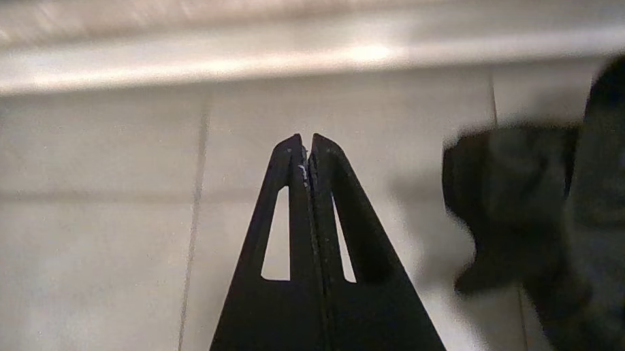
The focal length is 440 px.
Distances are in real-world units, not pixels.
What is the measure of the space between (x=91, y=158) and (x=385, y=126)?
2.162 feet

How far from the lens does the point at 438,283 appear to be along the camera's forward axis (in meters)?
0.80

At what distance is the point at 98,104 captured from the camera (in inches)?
40.57

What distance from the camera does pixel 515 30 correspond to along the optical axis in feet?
2.65

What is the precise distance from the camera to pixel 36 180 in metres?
0.99

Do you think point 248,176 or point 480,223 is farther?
point 248,176

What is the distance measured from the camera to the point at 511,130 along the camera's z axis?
0.52 metres

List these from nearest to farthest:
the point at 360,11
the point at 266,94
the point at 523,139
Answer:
1. the point at 523,139
2. the point at 360,11
3. the point at 266,94

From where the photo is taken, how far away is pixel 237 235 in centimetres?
88.4

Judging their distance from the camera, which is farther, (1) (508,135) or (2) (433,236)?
(2) (433,236)

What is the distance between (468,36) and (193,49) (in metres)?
0.51

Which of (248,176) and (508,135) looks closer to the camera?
(508,135)

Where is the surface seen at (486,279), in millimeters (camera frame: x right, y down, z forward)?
(216, 129, 583)

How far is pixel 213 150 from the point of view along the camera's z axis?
3.109 feet

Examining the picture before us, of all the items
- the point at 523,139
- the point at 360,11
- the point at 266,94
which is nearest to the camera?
the point at 523,139

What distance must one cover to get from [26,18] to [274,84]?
49.8 cm

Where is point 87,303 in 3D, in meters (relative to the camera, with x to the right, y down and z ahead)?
(-0.455, 0.259, 0.872)

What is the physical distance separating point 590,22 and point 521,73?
144 millimetres

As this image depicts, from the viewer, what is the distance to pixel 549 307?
1.638ft

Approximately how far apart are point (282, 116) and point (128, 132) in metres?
0.36

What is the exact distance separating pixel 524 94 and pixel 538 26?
13.9cm

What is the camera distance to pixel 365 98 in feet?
3.08

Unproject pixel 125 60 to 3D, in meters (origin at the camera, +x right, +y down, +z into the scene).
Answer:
(-0.384, -0.237, 0.885)
